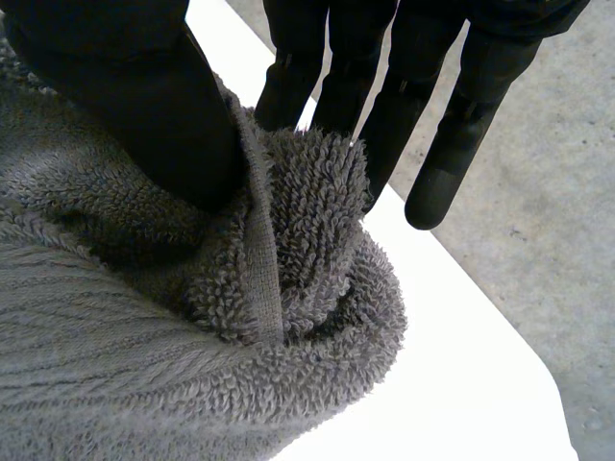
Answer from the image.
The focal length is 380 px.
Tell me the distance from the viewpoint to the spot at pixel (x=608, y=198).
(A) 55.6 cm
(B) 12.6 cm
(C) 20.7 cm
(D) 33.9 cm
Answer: (A)
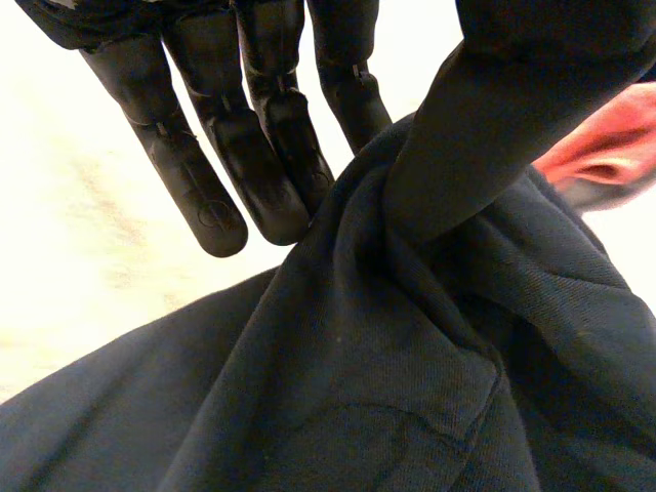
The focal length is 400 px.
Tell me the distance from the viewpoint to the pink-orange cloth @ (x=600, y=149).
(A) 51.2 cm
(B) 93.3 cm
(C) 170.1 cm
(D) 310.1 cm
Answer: (A)
